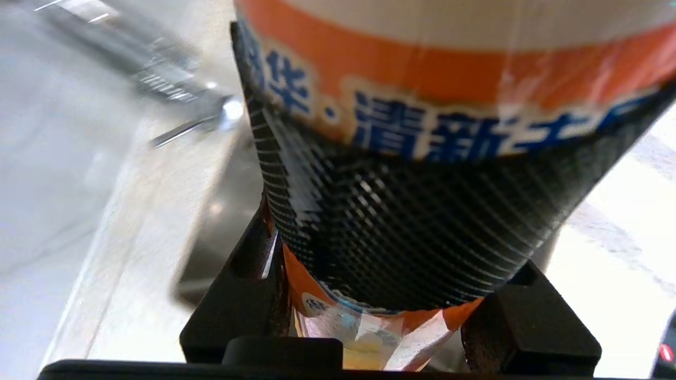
distance camera point (161, 352)
Answer in millimetres. Roughly is fine. Answer in a sentence.
Along the camera's viewing axis, point (161, 352) is 449 mm out.
Between point (193, 193) and point (653, 204), which is further from where the shot was taken? Answer in a sentence.
Depth comparison of point (653, 204) and point (193, 193): the farther is point (193, 193).
Now determine: point (207, 240) or point (652, 329), which is farther from the camera? Answer in a sentence.
As for point (207, 240) and point (652, 329), the farther away is point (207, 240).
Between point (216, 202) and point (161, 352), what's the distance (millimetres)? Roughly is fine. Answer in a sentence.
Taking depth into account, point (216, 202) and point (161, 352) are 211 mm apart.
How much distance separates the camera from point (216, 202) (millimetres)? Roughly is fine. Answer in a sentence.
Point (216, 202) sits 452 mm from the camera.
Give an estimate of the distance between point (653, 204) and point (207, 240). Answer in millimetres. Roughly is fine. Answer in a sentence.
The 3D distance between point (653, 204) and point (207, 240) comes to 499 mm.
How much distance separates the camera from point (610, 307) (millimetres)? Roughly is fine. Answer in a sentence.
Measured from the camera, point (610, 307) is 323 mm away.
How much is the distance from point (610, 307) to point (652, 329) (millimetres)? Roughly is fine. Answer in a sentence.
Measured in 3D, the distance from point (610, 307) to point (652, 329) is 34 mm.
